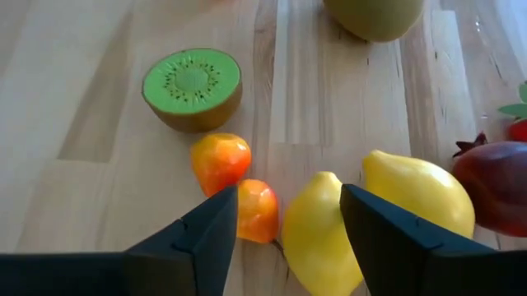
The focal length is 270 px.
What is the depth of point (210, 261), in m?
0.070
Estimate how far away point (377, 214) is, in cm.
7.8
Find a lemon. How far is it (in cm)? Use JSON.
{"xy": [317, 234], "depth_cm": 11.6}
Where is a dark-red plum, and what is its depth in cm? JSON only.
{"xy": [498, 185], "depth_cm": 12.3}
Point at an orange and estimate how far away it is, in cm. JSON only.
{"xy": [257, 209], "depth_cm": 12.8}
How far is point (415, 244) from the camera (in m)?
0.061
